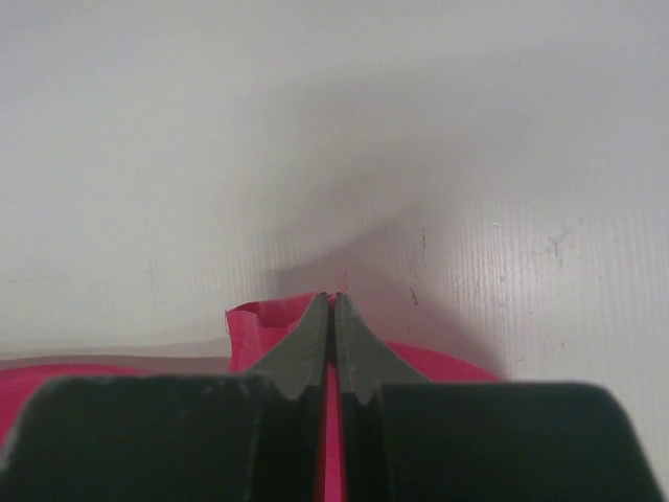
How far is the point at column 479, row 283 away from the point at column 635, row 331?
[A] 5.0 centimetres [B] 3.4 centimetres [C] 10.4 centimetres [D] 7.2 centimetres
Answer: [C] 10.4 centimetres
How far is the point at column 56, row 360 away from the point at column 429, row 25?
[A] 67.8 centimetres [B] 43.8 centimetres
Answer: [B] 43.8 centimetres
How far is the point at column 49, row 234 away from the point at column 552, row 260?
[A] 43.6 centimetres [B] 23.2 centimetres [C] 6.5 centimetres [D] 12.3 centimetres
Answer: [A] 43.6 centimetres
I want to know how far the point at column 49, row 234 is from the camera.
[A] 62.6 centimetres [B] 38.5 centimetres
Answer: [B] 38.5 centimetres
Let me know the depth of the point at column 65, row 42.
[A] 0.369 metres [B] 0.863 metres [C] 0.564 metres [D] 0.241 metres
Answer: [A] 0.369 metres
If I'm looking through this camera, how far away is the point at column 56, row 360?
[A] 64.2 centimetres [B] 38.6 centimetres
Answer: [B] 38.6 centimetres
